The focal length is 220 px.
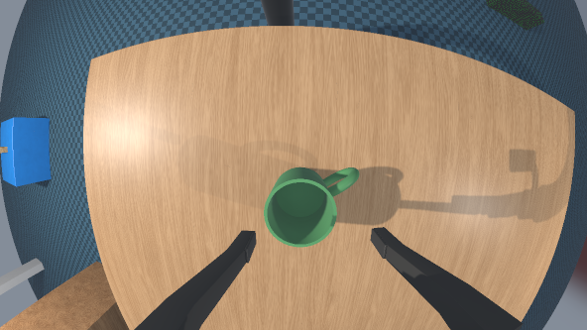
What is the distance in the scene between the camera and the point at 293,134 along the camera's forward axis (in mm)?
265

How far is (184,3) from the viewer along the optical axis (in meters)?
0.864

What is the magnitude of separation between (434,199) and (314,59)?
0.254 metres

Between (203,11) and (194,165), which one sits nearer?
(194,165)

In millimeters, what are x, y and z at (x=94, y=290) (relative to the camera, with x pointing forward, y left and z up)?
(791, 1210, -772)

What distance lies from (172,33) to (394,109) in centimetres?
116.8

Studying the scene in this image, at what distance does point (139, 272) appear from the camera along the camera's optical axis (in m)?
0.300

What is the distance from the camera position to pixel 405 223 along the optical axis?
0.274 m

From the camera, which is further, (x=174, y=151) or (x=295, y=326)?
(x=295, y=326)

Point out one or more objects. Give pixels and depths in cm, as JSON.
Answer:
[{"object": "mug", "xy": [304, 205], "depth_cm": 27.1}]

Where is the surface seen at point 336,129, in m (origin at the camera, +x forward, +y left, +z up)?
(0.262, -0.052, 0.043)

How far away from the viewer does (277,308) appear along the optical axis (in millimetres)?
297

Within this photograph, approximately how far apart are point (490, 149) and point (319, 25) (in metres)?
0.895

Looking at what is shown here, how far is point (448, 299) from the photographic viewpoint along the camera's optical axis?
2.41 inches

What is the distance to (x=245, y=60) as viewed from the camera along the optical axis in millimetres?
255

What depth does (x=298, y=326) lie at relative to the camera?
0.301 metres

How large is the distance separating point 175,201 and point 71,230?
1.839 metres
